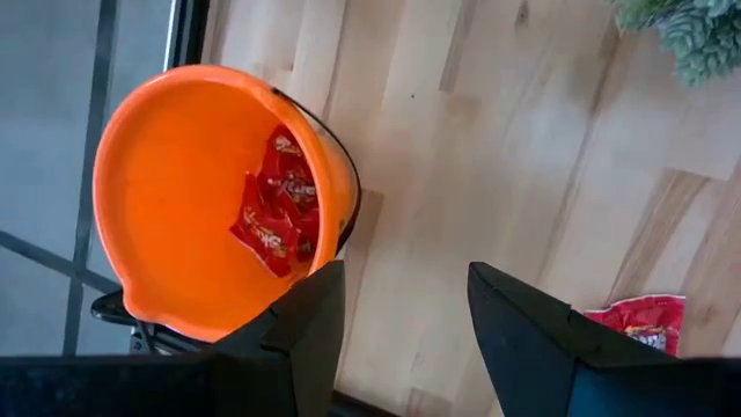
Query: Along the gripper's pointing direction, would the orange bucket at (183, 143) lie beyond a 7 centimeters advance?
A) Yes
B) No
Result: A
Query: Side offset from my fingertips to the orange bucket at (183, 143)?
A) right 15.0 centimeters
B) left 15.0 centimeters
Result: B
